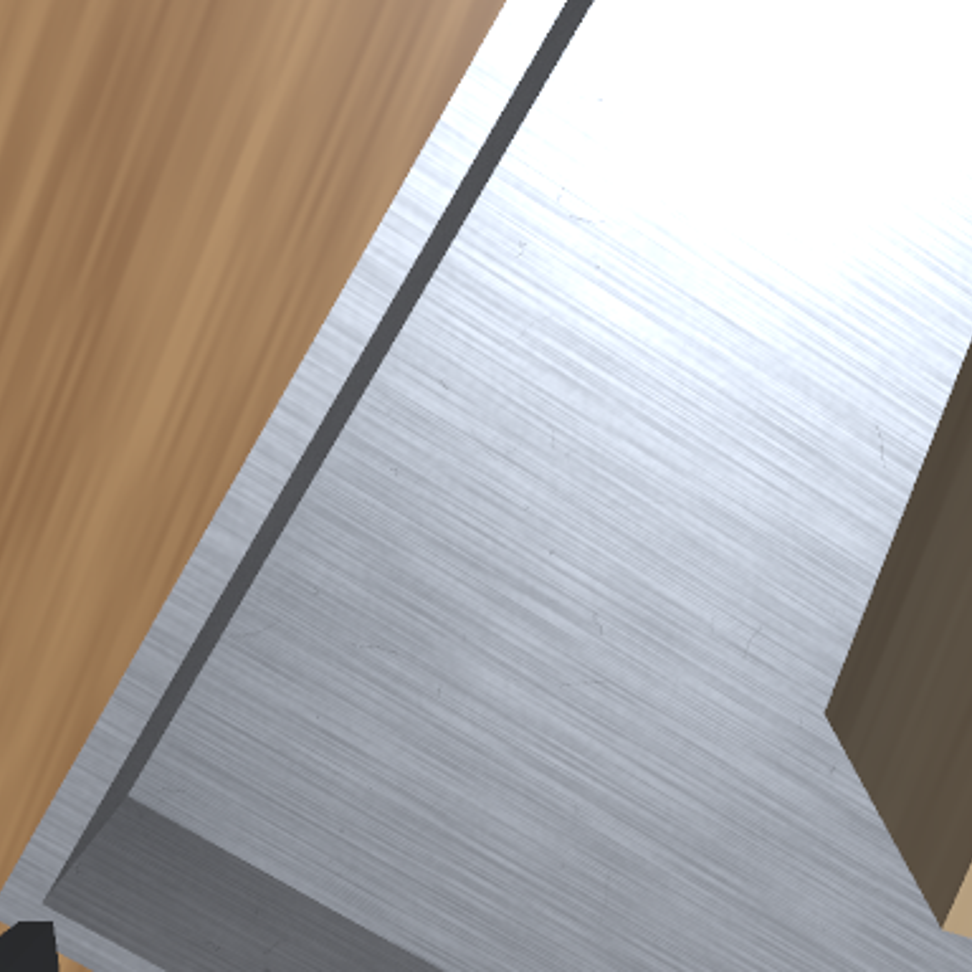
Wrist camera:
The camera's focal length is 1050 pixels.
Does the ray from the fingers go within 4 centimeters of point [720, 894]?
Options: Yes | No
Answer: Yes
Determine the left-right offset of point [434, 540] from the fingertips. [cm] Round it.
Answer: Left: 1 centimeter
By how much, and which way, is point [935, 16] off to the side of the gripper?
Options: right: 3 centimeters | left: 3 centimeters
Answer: right: 3 centimeters
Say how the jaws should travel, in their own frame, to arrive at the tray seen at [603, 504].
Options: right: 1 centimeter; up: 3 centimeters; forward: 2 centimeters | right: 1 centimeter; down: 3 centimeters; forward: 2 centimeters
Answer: right: 1 centimeter; up: 3 centimeters; forward: 2 centimeters
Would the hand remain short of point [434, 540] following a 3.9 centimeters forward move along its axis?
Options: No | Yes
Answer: No
